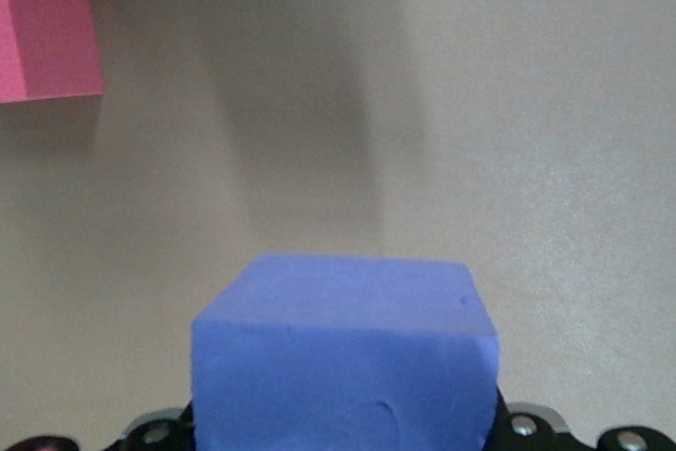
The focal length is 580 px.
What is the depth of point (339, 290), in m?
0.138
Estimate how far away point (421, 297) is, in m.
0.137
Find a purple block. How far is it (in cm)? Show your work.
Pixel: (345, 372)
Endpoints: (193, 384), (496, 384)
Size in the image = 496 − 193 = 303 px
Actual size ≈ 6.1 cm
Distance = focal length × actual size ÷ size in the image = 580 × 6.1 ÷ 303 = 11.7 cm
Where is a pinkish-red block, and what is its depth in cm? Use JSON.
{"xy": [3, 27], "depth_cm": 23.0}
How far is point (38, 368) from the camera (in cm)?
31.4
